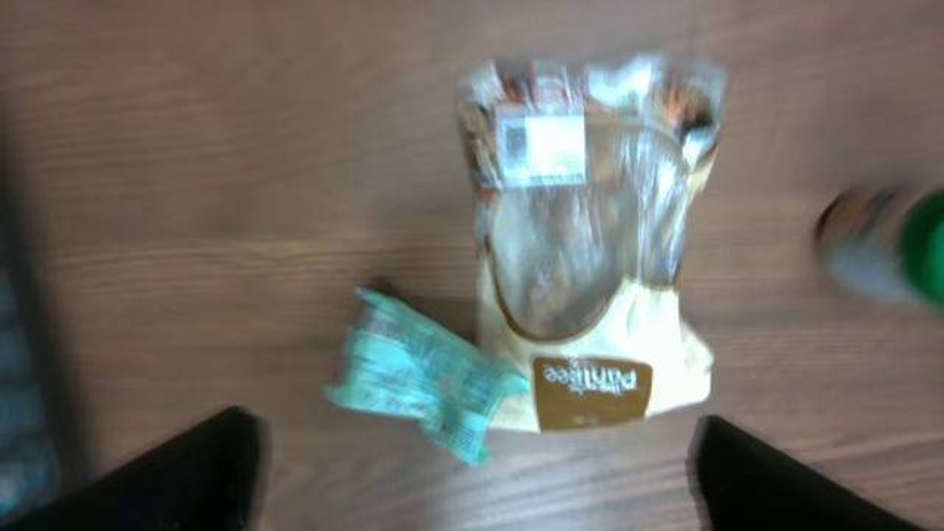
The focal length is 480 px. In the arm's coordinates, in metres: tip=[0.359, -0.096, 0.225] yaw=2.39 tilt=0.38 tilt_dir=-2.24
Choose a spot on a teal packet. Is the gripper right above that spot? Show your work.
Teal packet: at (421, 376)
Where the gripper would land: (483, 289)
Error right in the picture ≈ -0.039 m
Error up in the picture ≈ -0.052 m
Picture right, in the arm's axes = (cos(yaw), sin(yaw)) = (cos(2.39), sin(2.39)) = (-0.731, 0.683)
Picture up, in the arm's axes = (-sin(yaw), cos(yaw)) = (-0.683, -0.731)
Move = error right * picture right + error up * picture up = -0.039 * (-0.731, 0.683) + (-0.052) * (-0.683, -0.731) = (0.064, 0.011) m
Goal = tip + move = (0.359, -0.096) + (0.064, 0.011) = (0.423, -0.085) m
Distance to move = sqrt(0.064^2 + 0.011^2) = 0.065 m
Lined up (within 0.02 m)? 0.065 >= 0.02, so no
